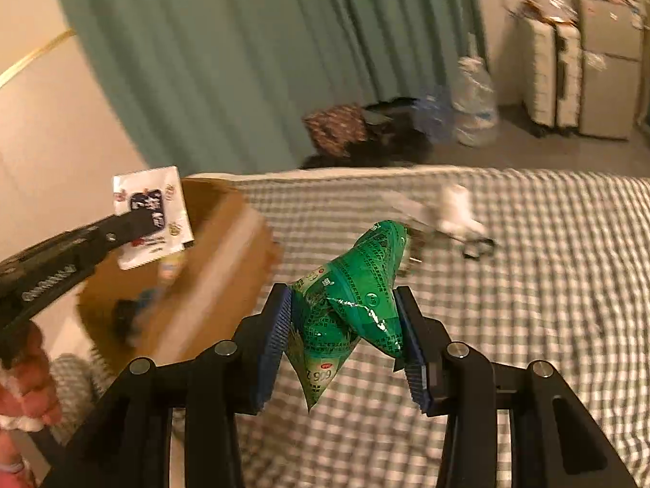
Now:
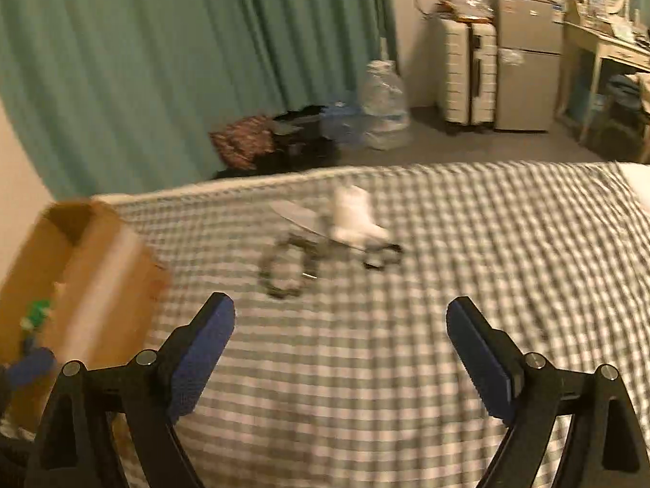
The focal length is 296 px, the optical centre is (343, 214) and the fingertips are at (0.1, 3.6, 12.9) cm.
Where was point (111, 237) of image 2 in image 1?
[235, 212]
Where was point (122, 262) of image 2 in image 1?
[244, 234]
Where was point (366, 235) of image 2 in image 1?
[467, 229]
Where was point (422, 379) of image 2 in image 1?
[501, 357]
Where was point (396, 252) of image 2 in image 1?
[490, 246]
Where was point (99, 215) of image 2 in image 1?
[224, 192]
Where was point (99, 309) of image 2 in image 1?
[222, 272]
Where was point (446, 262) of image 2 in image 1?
[531, 259]
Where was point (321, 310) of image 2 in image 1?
[423, 290]
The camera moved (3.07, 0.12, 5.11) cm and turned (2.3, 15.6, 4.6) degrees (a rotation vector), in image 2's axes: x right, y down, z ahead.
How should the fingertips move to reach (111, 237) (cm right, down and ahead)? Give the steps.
Match in image 1: (235, 212)
Lens distortion: too large to triangulate
Depth ≈ 23.6 cm
Right of the camera ≈ -23.9 cm
Down from the camera ≈ 2.3 cm
From the fingertips = (right, down, depth) - fingertips = (-23.9, 2.3, 23.6) - (0.1, 3.6, 12.9) = (-24.0, -1.3, 10.7) cm
Between the fingers? no
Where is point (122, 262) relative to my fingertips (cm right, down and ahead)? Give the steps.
Match in image 1: (244, 234)
Lens distortion: too large to triangulate
Depth ≈ 24.8 cm
Right of the camera ≈ -23.6 cm
Down from the camera ≈ 5.1 cm
From the fingertips = (right, down, depth) - fingertips = (-23.6, 5.1, 24.8) - (0.1, 3.6, 12.9) = (-23.7, 1.5, 11.9) cm
Between the fingers? no
